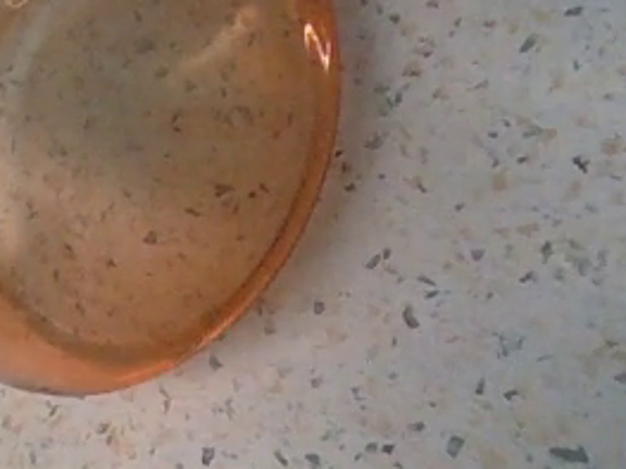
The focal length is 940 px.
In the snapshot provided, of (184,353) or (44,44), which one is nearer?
(184,353)

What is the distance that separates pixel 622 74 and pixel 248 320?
74 millimetres

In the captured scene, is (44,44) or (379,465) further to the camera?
(44,44)

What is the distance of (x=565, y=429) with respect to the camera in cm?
14.5

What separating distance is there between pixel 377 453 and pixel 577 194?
0.174ft

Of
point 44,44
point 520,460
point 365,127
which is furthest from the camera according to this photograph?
point 44,44

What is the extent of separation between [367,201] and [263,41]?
38mm

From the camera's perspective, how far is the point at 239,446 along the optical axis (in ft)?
0.55

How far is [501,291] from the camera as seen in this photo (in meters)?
0.15

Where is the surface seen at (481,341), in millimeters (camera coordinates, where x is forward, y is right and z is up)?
(153, 27, -18)

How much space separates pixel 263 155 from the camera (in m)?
0.18

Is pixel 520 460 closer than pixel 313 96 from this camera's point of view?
Yes

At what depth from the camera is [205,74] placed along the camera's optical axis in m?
0.18

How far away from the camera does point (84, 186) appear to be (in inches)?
7.52

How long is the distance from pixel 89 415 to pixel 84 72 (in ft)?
0.23

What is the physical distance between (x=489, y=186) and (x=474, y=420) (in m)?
0.04

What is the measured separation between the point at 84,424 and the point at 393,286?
70 mm

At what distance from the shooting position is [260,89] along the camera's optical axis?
0.18 metres

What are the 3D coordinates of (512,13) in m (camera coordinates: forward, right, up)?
(0.162, 0.033, 0.036)

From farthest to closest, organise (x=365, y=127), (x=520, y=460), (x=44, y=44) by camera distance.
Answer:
(x=44, y=44) → (x=365, y=127) → (x=520, y=460)

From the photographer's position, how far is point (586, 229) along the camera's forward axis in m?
0.15

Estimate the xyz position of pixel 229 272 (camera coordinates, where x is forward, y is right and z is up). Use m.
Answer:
(0.175, -0.016, -0.007)

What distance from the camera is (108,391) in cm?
18.2
